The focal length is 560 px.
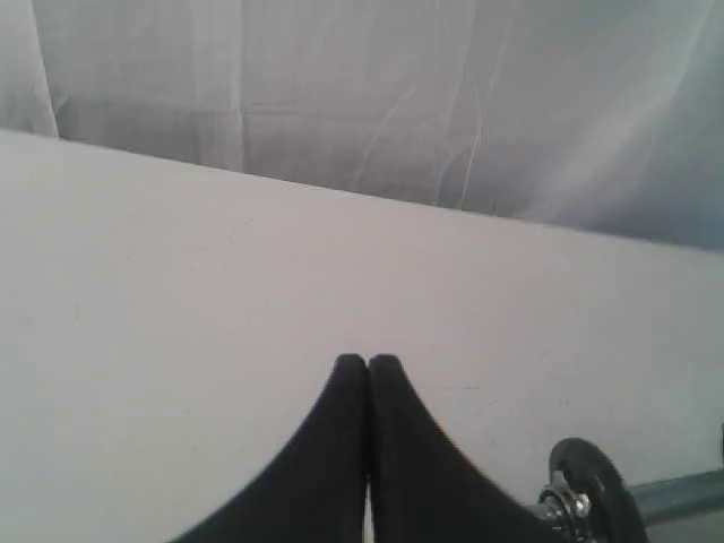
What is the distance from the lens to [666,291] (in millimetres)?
654

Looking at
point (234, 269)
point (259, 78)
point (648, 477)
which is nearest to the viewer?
point (648, 477)

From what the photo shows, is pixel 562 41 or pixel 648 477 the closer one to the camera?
pixel 648 477

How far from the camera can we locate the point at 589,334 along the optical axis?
1.830 feet

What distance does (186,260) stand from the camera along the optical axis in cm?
54.5

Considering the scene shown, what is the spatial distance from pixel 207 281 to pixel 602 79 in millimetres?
513

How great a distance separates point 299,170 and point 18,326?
422 mm

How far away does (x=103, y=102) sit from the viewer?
76.2cm

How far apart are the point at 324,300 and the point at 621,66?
0.452 m

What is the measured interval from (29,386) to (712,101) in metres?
0.761

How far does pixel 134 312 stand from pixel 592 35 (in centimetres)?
57.4

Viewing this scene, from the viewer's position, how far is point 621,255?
71.4cm

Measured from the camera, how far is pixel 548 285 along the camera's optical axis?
2.031ft

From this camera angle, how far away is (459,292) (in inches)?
22.82

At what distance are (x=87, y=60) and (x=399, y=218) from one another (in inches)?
17.96

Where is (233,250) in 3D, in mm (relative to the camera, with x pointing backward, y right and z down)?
(-572, -130, 4)

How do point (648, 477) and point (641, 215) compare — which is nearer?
point (648, 477)

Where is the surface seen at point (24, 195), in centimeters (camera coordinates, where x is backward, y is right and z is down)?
(-58.9, -35.1, -5.4)

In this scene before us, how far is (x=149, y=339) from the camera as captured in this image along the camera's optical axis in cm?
45.4

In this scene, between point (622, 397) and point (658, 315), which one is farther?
point (658, 315)

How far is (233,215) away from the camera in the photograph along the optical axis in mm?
626

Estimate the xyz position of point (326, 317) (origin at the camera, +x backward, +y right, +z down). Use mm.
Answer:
(-511, -31, 65)

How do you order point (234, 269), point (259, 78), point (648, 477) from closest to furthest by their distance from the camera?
point (648, 477)
point (234, 269)
point (259, 78)
